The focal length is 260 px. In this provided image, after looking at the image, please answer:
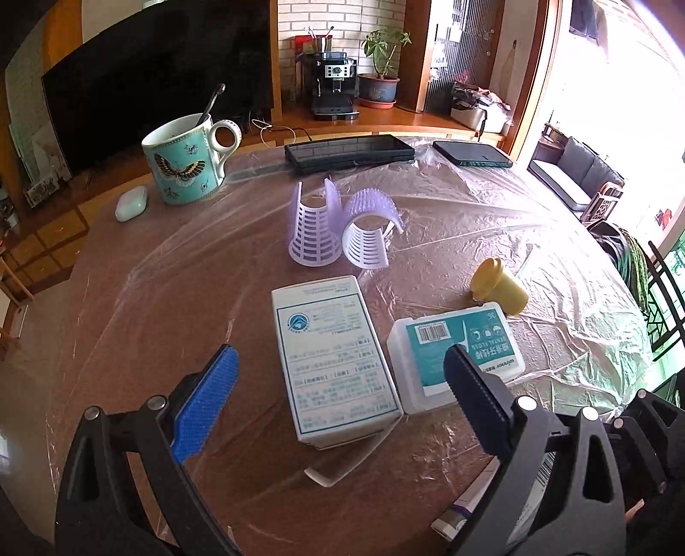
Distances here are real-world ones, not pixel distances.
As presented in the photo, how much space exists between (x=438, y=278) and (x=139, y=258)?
0.884 feet

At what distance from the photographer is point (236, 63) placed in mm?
834

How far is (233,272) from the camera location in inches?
7.60

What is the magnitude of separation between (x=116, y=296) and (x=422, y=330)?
0.247 meters

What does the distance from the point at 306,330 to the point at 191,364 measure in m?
0.092

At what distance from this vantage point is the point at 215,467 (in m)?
0.109

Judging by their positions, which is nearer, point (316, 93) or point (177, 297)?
point (177, 297)

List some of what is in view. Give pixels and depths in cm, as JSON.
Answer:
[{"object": "table", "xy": [150, 300], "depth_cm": 17.3}, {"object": "white box", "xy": [336, 364], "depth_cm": 10.9}]

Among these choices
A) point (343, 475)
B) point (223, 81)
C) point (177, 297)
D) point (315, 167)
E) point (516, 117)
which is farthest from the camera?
point (516, 117)

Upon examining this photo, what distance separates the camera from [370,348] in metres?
0.114

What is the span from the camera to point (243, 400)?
136 mm

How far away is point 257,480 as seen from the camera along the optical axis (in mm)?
107

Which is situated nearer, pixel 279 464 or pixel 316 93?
pixel 279 464

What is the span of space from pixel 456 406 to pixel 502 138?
1823 mm

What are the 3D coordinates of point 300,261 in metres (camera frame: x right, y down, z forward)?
(-0.029, -0.013, 0.194)

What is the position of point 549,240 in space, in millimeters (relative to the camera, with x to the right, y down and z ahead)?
(254, -47, 241)

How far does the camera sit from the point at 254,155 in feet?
1.022

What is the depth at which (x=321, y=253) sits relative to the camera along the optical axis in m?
0.201
